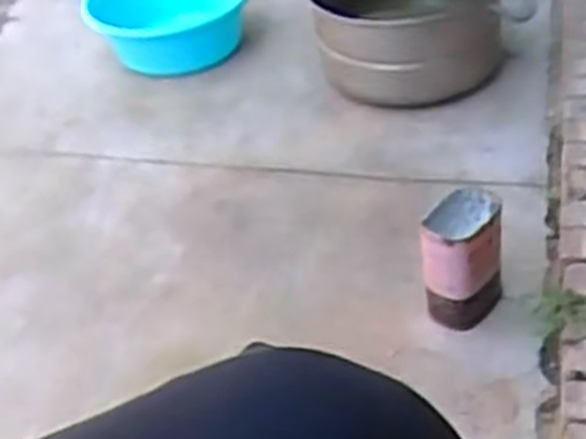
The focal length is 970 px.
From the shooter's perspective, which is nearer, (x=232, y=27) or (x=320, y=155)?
(x=320, y=155)

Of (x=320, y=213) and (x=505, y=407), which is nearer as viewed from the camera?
(x=505, y=407)

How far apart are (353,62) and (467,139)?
0.782 feet

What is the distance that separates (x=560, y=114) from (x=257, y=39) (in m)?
0.609

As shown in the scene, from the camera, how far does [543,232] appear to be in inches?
46.79

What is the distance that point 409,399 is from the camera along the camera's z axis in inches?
14.28

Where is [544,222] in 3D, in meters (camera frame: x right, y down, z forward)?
(0.315, 0.004, 1.197)

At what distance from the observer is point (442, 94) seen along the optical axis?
4.808 ft

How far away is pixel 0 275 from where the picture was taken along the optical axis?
3.963ft

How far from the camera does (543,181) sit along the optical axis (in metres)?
1.274

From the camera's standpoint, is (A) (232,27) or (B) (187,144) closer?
(B) (187,144)

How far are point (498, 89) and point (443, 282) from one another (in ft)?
1.556

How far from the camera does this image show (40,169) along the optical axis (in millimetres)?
1423

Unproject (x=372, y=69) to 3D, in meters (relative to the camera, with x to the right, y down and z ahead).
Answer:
(0.121, -0.227, 1.473)

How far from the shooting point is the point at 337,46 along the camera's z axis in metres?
1.490

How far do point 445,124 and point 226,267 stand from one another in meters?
0.402

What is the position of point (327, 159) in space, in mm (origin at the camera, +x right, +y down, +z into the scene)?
(48, -83, 1341)

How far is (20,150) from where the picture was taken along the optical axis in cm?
147.4

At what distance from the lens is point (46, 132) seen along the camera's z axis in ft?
4.930

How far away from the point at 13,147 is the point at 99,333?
48.9 centimetres

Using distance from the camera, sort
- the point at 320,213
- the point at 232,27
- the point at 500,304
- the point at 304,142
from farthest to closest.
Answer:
1. the point at 232,27
2. the point at 304,142
3. the point at 320,213
4. the point at 500,304

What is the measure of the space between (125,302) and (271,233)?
217 mm

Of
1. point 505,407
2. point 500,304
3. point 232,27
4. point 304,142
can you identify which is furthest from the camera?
point 232,27
